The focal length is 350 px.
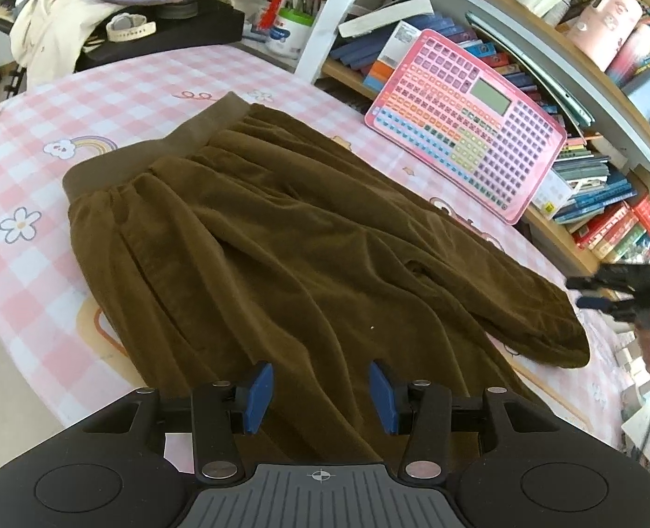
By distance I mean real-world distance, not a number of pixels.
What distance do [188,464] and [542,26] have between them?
2.173ft

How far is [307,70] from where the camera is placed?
0.568 m

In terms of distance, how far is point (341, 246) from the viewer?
0.899 ft

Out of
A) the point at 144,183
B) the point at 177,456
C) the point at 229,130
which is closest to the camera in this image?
the point at 177,456

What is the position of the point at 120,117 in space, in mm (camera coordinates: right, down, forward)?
(-224, -165, 312)

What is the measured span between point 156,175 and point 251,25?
61.7cm

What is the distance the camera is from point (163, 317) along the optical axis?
0.182 m

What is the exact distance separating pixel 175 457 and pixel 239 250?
0.461 ft

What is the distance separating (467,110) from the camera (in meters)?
0.501

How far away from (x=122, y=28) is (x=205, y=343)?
566mm

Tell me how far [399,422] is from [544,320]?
34.3 centimetres

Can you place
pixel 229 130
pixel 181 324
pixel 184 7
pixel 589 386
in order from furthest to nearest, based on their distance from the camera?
pixel 184 7
pixel 589 386
pixel 229 130
pixel 181 324

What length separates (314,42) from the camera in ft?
1.738

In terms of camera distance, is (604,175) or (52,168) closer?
(52,168)

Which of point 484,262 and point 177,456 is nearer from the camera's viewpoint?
point 177,456

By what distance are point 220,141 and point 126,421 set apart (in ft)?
0.939

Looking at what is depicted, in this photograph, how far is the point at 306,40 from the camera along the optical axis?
1.980 ft

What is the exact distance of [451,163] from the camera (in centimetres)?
52.8

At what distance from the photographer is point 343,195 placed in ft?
0.994

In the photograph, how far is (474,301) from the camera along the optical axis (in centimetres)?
31.0

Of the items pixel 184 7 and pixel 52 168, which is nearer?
pixel 52 168

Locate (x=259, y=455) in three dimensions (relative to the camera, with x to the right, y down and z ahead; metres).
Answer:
(-0.034, 0.099, 0.160)

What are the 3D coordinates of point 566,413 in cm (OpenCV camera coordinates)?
(28.4, 16.9, 30.6)
